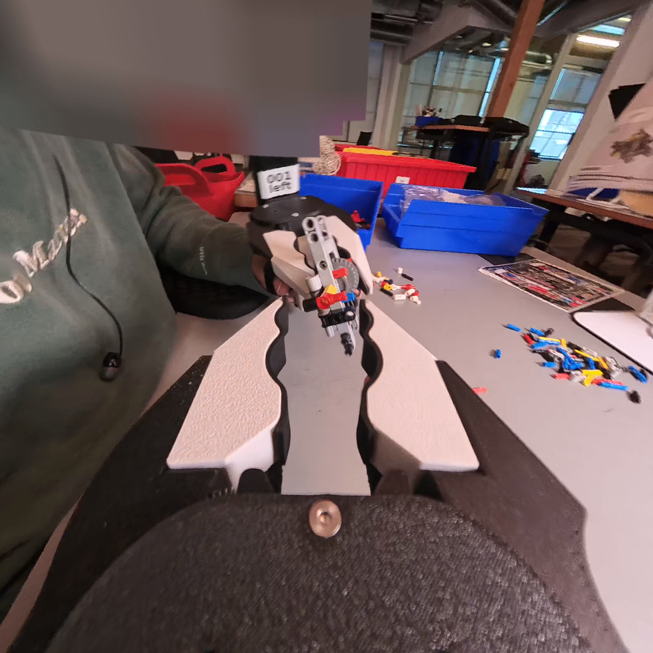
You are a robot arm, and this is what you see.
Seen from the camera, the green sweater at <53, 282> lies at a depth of 0.184 m.
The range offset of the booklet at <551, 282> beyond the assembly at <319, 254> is 0.349 m.
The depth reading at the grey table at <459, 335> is 0.344 m.
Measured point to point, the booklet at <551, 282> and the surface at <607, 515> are 0.447 m apart.
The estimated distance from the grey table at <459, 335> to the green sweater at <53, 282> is 0.387 m.
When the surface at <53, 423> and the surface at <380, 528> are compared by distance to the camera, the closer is the surface at <380, 528>.
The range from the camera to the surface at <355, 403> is 0.246 m.
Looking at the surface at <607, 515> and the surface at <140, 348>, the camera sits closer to the surface at <607, 515>.
